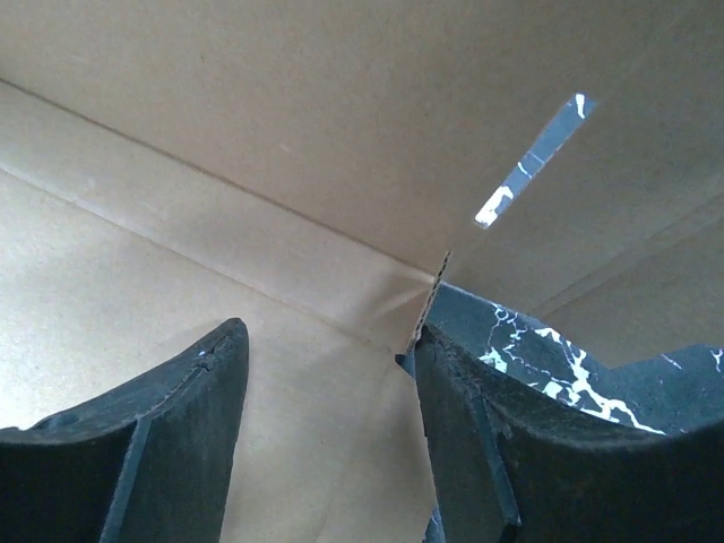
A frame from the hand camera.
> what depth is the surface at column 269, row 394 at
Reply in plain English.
From the lens, the surface at column 269, row 394 is about 152 mm away.
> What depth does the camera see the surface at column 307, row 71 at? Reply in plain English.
The distance between the lens and the surface at column 307, row 71 is 111 mm.
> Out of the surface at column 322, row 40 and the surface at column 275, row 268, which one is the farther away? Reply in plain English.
Checking the surface at column 322, row 40 against the surface at column 275, row 268, the farther from the camera turns out to be the surface at column 275, row 268.
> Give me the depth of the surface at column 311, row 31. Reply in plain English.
From the viewpoint of this photo, the surface at column 311, row 31 is 100 mm away.
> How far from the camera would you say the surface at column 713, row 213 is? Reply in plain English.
The depth of the surface at column 713, row 213 is 102 mm.
